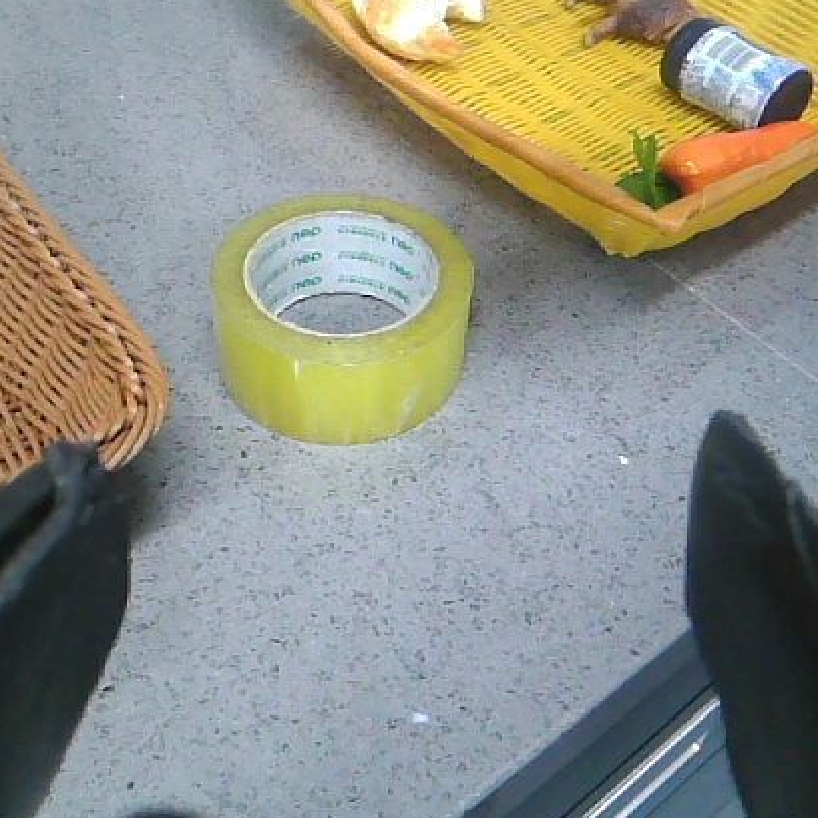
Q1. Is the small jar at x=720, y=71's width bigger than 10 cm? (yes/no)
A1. No

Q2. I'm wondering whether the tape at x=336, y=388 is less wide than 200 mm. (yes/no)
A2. Yes

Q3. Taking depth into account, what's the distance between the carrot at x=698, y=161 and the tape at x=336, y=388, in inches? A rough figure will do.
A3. Close to 9 in.

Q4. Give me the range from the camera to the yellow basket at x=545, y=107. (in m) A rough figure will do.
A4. About 0.60 m from the camera.

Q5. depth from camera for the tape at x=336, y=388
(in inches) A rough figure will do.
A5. Looks like 15 in.

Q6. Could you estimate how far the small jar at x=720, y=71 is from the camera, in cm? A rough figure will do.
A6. I'd estimate 57 cm.

